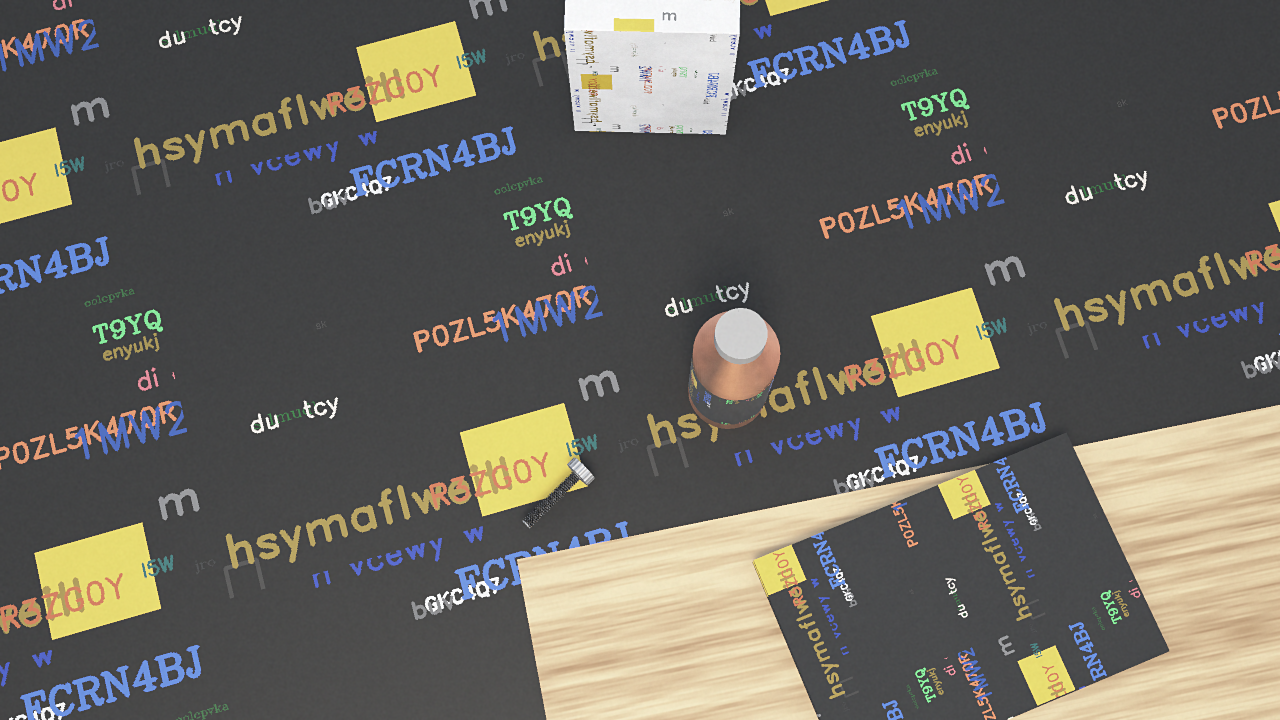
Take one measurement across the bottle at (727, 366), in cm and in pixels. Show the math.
Actual span ≈ 5.0 cm
Endpoints: (692, 355), (772, 380)
Span in the image = √((772 − 692)² + (380 − 355)²) = 84 px
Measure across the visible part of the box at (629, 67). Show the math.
Actual span ≈ 10.3 cm
Endpoints: (568, 67), (734, 67)
Span in the image = 734 − 568 = 166 px
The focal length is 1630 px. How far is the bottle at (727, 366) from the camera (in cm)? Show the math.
Depth = focal length × actual span / span in the image = 1630 × 5.0 / 84 = 97.0 cm
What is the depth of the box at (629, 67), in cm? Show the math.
Depth = focal length × actual span / span in the image = 1630 × 10.3 / 166 = 101.1 cm
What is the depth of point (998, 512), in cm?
104.4
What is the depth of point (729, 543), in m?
1.050
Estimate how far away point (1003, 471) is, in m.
1.051
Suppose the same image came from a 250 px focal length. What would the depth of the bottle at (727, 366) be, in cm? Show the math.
Depth = focal length × actual span / span in the image = 250 × 5.0 / 84 = 14.9 cm
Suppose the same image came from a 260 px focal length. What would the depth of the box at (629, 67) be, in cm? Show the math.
Depth = focal length × actual span / span in the image = 260 × 10.3 / 166 = 16.1 cm
